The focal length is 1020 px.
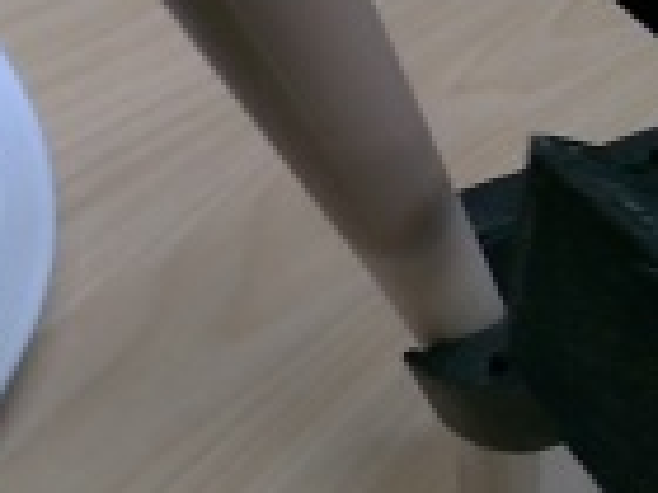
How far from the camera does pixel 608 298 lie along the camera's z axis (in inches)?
3.81

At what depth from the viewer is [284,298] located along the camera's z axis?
0.929 ft

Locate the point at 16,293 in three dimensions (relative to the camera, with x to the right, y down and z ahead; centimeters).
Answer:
(-7.2, 1.1, 22.9)

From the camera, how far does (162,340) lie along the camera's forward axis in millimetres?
255

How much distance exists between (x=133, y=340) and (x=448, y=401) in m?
0.128

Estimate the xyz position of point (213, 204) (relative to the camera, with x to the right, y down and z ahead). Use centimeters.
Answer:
(-3.4, -1.2, 29.1)

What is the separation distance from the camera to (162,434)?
0.239 metres

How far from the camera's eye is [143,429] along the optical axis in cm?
23.8

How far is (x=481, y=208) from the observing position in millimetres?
153

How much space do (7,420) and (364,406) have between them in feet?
0.316

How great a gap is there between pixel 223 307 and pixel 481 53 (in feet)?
0.607

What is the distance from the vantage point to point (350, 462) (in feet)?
0.859

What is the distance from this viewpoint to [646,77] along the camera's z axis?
1.494 ft

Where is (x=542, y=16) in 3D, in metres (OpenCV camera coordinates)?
(0.088, -0.098, 0.446)

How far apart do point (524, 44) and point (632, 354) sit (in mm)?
346

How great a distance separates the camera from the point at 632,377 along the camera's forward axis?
0.307 ft

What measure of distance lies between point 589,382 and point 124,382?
0.528 feet

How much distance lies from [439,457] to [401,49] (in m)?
0.165
